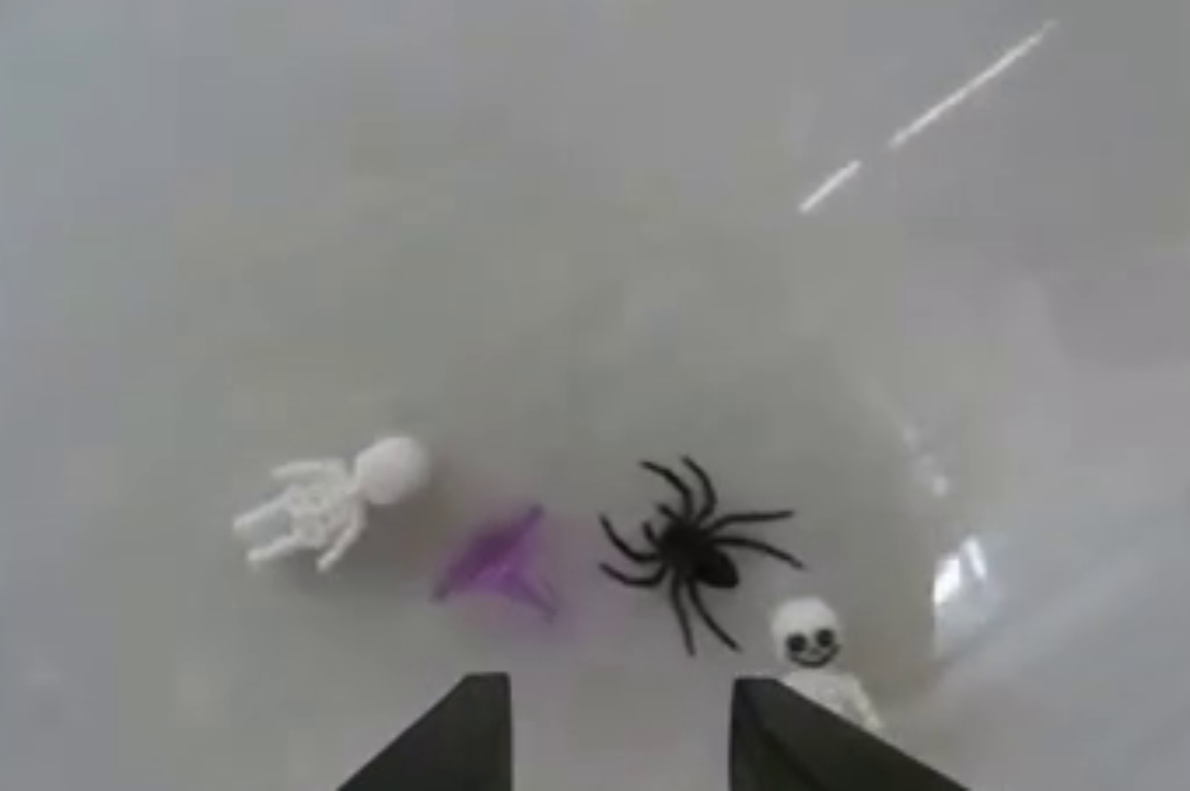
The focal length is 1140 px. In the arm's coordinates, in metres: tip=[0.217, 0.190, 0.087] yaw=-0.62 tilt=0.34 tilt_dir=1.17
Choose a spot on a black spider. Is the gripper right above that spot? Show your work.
Black spider: pixel (694, 547)
Spot straight below the gripper: (620, 627)
Gap right in the image ≈ 0.013 m
Gap up in the image ≈ 0.014 m
Image right, in the arm's axes = (cos(yaw), sin(yaw)) = (cos(-0.62), sin(-0.62)) = (0.814, -0.581)
Image up, in the arm's axes = (-sin(yaw), cos(yaw)) = (0.581, 0.814)
Move = gap right × image right + gap up × image up = 0.013 × (0.814, -0.581) + 0.014 × (0.581, 0.814) = (0.019, 0.004) m
New position = tip + move = (0.217, 0.190) + (0.019, 0.004) = (0.236, 0.194) m
Distance to move = √(0.019² + 0.004²) = 0.019 m
Lined up (within 0.02 m)? 0.019 < 0.02, so yes
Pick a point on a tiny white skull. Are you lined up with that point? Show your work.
Tiny white skull: pixel (806, 638)
Spot straight below the gripper: (620, 627)
Gap right in the image ≈ 0.031 m
Gap up in the image ≈ 0.000 m
Image right, in the arm's axes = (cos(yaw), sin(yaw)) = (cos(-0.62), sin(-0.62)) = (0.814, -0.581)
Image up, in the arm's axes = (-sin(yaw), cos(yaw)) = (0.581, 0.814)
Move = gap right × image right + gap up × image up = 0.031 × (0.814, -0.581) + 0.000 × (0.581, 0.814) = (0.025, -0.018) m
New position = tip + move = (0.217, 0.190) + (0.025, -0.018) = (0.242, 0.172) m
Distance to move = √(0.025² + (-0.018)²) = 0.031 m
Lined up (within 0.02 m)? 0.031 ≥ 0.02, so no
